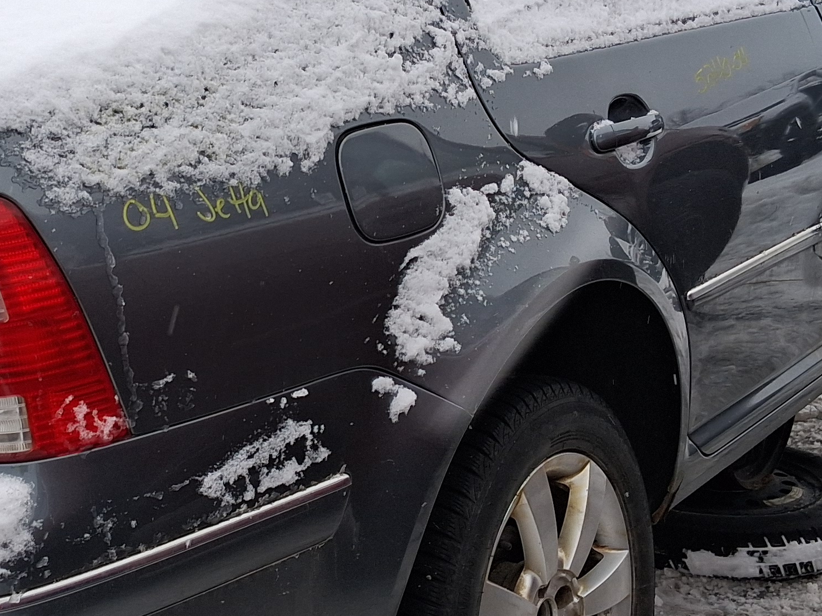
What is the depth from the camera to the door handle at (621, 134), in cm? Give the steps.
Edges: (587, 140), (664, 124)
Physical size parallel to the image plane ≈ 9.4 cm
Apparent size = √((664 − 587)² + (140 − 124)²) = 79 px
Focal length ≈ 1700 px
Distance = focal length × physical size ÷ apparent size = 1700 × 9.4 ÷ 79 = 202.3 cm
